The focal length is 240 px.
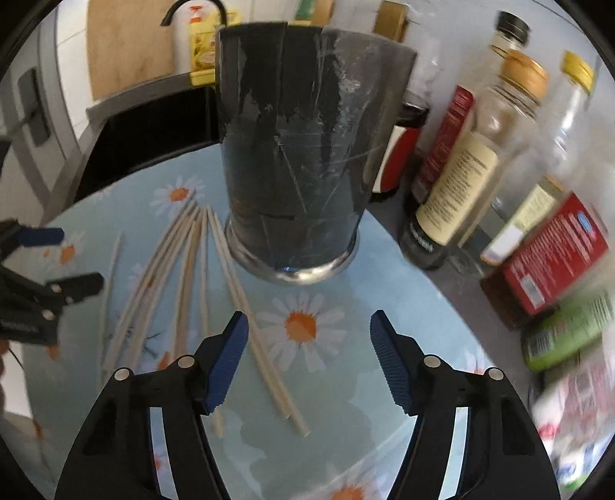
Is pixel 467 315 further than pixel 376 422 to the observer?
Yes

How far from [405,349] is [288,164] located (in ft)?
0.309

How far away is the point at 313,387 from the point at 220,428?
0.067m

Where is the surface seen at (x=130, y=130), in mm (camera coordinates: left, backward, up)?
(486, -449, 344)

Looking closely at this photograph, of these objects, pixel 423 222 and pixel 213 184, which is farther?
pixel 213 184

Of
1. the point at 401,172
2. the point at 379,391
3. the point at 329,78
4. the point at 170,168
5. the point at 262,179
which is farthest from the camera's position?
the point at 170,168

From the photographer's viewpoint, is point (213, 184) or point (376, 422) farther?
point (213, 184)

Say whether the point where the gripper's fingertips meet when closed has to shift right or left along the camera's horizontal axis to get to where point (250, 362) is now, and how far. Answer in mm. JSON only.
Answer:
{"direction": "left", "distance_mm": 38}

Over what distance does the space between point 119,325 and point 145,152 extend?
0.617 metres

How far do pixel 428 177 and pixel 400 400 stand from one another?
20.0 centimetres

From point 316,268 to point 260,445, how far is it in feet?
0.436

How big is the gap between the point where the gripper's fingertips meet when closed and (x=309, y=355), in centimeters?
3.6

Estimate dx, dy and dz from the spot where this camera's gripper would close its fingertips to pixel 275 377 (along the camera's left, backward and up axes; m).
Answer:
(0.021, -0.008, -0.042)

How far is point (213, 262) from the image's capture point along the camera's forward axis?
181mm

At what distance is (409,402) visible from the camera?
0.209 ft

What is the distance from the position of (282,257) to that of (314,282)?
0.113 feet

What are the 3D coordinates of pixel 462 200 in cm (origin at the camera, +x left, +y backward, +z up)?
(-11.1, -14.0, 3.9)

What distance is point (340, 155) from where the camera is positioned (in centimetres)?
10.1

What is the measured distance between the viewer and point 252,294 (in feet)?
0.557

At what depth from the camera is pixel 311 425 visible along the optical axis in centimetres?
12.1

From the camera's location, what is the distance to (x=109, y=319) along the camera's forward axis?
13.5cm

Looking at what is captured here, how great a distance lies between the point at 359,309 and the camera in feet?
0.566

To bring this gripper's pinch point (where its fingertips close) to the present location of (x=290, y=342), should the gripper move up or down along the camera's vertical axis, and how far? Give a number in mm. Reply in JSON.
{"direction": "down", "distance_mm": 22}

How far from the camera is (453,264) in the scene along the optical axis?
0.208 meters

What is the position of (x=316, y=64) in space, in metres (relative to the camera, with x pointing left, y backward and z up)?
(-0.003, -0.064, 0.068)

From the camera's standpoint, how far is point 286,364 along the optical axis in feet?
0.471

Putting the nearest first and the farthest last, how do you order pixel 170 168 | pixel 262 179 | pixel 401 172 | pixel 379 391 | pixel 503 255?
pixel 262 179
pixel 379 391
pixel 503 255
pixel 401 172
pixel 170 168
